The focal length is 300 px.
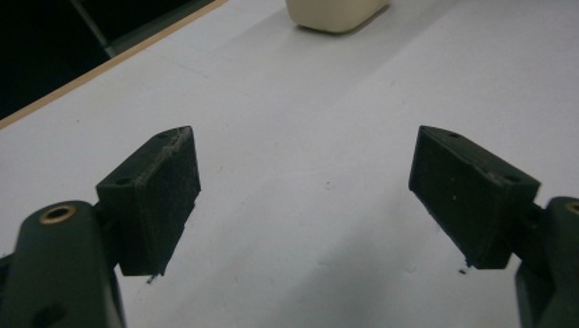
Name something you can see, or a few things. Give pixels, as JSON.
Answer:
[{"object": "cream cup", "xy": [335, 14]}]

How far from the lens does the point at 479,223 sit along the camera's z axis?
0.247 ft

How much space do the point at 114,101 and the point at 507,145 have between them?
314mm

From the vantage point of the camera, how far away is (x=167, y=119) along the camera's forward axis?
238 mm

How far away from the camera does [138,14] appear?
4.716 ft

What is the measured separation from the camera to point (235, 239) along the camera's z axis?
0.146 metres

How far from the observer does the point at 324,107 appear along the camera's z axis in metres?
0.201

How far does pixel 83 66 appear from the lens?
1359mm

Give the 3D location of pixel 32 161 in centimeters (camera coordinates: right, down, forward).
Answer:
(-21.4, -0.2, 24.4)

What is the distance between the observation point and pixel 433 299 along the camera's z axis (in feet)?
0.356

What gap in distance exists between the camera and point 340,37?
26.2 centimetres

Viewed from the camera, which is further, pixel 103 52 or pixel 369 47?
pixel 103 52

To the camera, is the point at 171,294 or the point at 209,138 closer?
the point at 171,294

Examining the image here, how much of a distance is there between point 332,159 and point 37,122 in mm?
308

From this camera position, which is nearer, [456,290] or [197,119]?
[456,290]

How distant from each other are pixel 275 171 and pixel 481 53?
0.162 metres

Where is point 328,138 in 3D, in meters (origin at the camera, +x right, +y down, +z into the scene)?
(0.023, -0.016, 0.179)

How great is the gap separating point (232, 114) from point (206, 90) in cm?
5.1
